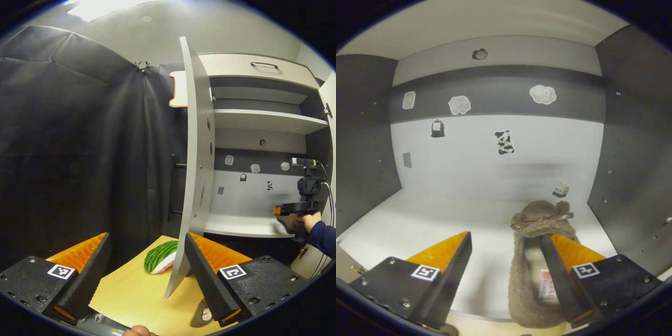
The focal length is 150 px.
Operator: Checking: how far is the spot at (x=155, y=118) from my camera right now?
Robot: 93.4cm
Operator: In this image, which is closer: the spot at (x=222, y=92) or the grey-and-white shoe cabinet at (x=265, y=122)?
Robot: The grey-and-white shoe cabinet at (x=265, y=122)
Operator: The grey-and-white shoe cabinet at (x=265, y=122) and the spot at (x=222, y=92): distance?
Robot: 25.1cm
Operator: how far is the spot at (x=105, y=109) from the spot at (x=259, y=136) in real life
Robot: 73.8cm
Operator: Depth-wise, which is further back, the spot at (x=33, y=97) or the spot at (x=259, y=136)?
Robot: The spot at (x=259, y=136)
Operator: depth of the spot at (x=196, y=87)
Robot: 22.8cm
